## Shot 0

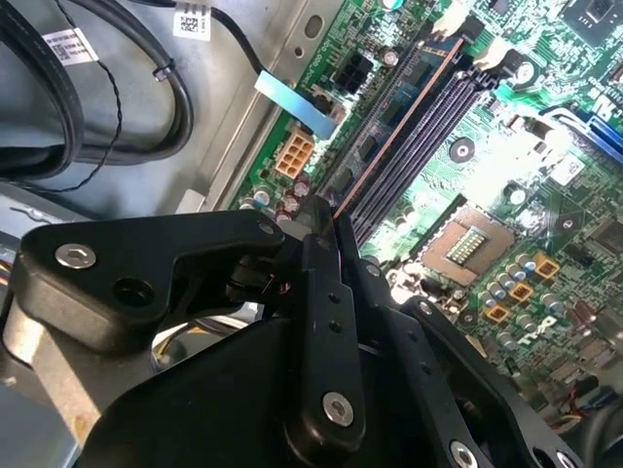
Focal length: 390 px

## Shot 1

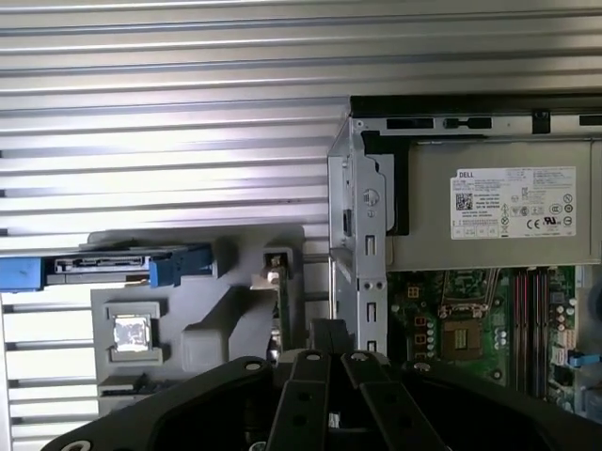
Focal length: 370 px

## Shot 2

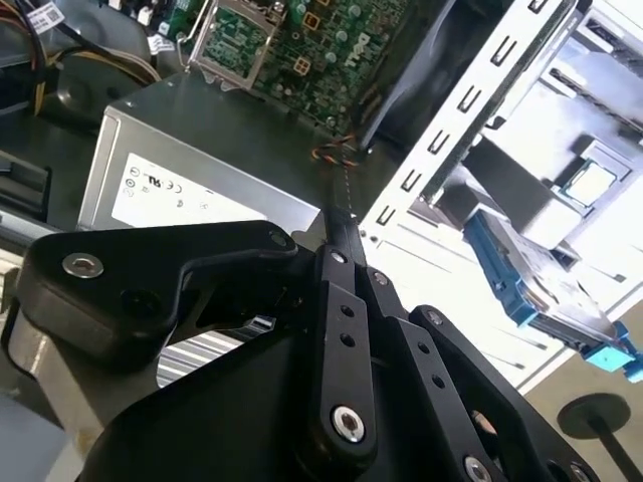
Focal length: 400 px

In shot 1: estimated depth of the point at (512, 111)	21.1 cm.
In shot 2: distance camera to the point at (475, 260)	42.4 cm.
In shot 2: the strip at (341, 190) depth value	25.8 cm.
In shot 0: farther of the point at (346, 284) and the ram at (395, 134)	The ram at (395, 134).
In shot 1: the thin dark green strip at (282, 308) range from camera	30.5 cm.
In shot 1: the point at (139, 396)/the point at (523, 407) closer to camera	The point at (523, 407).
